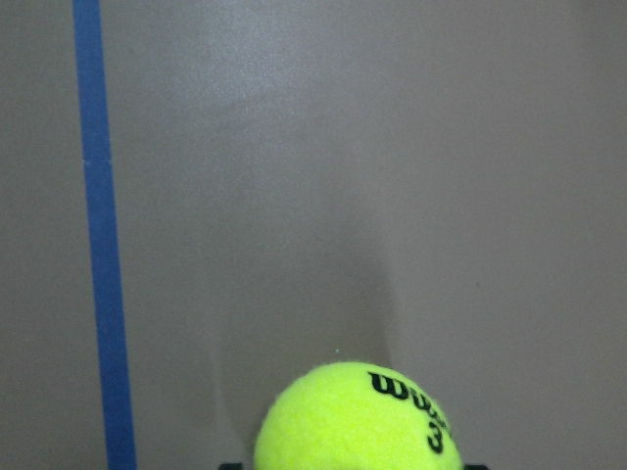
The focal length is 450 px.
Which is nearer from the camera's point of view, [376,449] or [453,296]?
[376,449]

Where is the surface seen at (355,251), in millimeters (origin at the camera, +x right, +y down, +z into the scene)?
(18, 8, 200)

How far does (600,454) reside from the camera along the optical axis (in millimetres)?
217

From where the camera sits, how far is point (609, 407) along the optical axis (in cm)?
22.1

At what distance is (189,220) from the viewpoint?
186 millimetres

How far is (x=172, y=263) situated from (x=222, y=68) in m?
0.087

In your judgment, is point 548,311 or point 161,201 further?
point 548,311

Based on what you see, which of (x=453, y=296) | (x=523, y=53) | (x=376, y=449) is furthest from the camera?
(x=523, y=53)

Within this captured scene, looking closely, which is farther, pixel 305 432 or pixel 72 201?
pixel 72 201

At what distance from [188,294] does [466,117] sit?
0.153m

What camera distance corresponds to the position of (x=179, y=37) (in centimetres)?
19.2

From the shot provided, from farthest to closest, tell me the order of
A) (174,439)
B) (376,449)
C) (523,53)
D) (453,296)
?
(523,53) → (453,296) → (174,439) → (376,449)

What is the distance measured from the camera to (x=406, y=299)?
7.98 inches

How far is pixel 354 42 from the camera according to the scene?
210 mm

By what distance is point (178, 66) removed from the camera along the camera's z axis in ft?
0.626

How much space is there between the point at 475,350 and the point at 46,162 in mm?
199

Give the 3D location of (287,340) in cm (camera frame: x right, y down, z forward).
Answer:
(-1.1, 4.5, 18.9)

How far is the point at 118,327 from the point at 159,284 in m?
0.022

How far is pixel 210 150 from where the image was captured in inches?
7.49

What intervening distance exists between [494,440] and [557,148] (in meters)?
0.145

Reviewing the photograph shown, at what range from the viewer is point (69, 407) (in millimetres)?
169

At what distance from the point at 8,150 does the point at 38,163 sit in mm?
12

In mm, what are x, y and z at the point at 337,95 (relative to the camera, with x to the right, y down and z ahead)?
(11, -63, 205)
